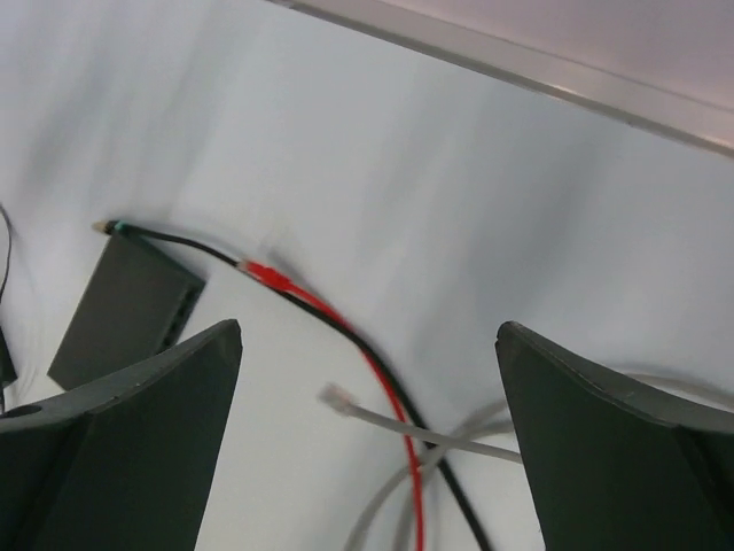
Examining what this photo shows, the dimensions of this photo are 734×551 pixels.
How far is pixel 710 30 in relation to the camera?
296 mm

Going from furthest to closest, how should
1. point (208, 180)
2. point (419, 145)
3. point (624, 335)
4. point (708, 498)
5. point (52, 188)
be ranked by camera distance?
point (52, 188)
point (208, 180)
point (419, 145)
point (624, 335)
point (708, 498)

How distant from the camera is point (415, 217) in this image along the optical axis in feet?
1.172

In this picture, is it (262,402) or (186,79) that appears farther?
(186,79)

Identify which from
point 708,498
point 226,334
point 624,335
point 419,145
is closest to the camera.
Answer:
point 708,498

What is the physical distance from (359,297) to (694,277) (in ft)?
0.779

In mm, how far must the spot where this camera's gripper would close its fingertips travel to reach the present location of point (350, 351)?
216

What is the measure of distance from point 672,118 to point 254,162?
0.329 meters

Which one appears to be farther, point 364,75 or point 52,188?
point 52,188

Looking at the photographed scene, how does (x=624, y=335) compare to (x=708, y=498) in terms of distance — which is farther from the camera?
(x=624, y=335)

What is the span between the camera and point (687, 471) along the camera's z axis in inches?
2.36

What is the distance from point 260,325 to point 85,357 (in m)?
0.181

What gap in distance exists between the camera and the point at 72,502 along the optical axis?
6.7cm

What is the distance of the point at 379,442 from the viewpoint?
13.70 inches

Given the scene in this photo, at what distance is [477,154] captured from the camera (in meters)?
0.346

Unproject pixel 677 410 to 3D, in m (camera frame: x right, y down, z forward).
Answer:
(0.051, 0.022, 0.074)

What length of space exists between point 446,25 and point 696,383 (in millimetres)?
317

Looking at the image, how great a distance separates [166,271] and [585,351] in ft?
1.135

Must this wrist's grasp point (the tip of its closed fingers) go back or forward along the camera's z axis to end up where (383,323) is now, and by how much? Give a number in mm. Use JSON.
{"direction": "forward", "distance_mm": 208}

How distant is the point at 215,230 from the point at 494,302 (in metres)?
0.256

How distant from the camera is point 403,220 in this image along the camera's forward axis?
0.360 m

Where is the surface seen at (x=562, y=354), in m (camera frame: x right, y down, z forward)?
(0.047, 0.019, 0.110)

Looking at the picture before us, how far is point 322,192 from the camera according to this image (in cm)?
38.4

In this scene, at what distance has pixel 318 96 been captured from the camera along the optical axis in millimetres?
394

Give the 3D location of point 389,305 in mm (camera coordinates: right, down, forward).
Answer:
(14, 22, 358)

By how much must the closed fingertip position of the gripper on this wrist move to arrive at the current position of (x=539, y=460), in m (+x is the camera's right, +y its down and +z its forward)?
(0.044, 0.029, -0.037)

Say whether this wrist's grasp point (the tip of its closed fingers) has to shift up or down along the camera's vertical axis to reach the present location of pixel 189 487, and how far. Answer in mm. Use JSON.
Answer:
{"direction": "down", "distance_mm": 34}
